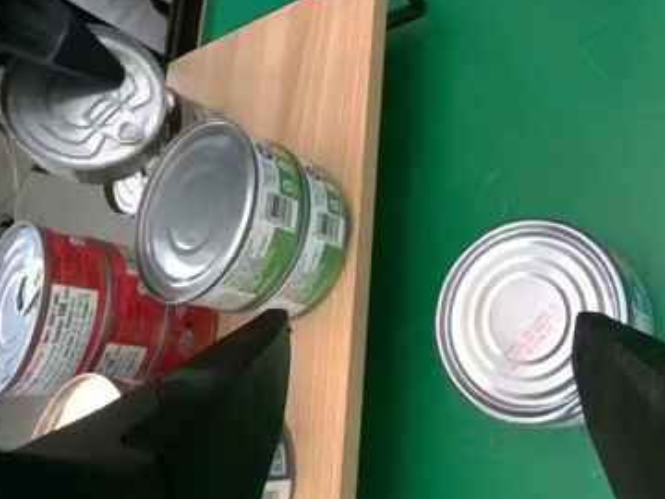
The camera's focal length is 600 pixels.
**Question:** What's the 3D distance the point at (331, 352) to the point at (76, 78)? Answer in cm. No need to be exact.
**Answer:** 20 cm

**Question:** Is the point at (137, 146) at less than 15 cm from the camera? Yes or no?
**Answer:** no

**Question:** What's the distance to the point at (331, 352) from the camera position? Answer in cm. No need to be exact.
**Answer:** 28 cm

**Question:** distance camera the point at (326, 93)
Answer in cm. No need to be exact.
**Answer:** 33 cm

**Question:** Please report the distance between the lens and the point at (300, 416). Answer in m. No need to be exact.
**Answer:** 0.28 m

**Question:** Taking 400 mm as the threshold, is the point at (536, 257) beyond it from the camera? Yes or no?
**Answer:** no

